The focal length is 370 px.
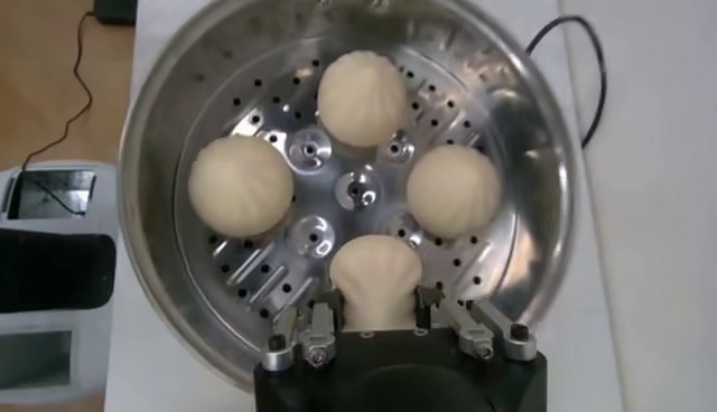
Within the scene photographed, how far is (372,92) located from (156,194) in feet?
0.557

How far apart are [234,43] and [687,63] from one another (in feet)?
2.122

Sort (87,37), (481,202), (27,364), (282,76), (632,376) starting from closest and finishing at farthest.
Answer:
(481,202) → (282,76) → (632,376) → (27,364) → (87,37)

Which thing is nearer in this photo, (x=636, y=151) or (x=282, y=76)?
(x=282, y=76)

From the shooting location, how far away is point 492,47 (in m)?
0.269

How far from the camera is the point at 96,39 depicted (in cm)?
119.9

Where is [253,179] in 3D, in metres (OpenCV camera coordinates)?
(-0.076, -0.024, 0.260)

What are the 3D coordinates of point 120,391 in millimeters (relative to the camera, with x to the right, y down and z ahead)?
(-254, 188, 384)

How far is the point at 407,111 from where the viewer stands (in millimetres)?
313

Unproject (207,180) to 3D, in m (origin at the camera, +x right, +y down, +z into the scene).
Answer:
(-0.108, -0.023, 0.258)

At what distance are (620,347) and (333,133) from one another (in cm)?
46.4

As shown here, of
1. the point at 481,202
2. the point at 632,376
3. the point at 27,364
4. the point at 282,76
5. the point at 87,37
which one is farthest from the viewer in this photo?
the point at 87,37

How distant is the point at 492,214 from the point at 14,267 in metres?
0.868

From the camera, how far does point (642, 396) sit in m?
0.453

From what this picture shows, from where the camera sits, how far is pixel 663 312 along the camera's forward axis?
0.472 metres

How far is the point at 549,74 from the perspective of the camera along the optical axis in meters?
0.527

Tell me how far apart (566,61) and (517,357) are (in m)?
0.533

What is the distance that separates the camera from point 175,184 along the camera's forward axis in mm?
276

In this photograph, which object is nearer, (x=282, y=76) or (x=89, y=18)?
(x=282, y=76)

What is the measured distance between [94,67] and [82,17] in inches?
7.30

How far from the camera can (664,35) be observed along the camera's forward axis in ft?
1.804

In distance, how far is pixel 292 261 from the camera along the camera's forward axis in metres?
0.287
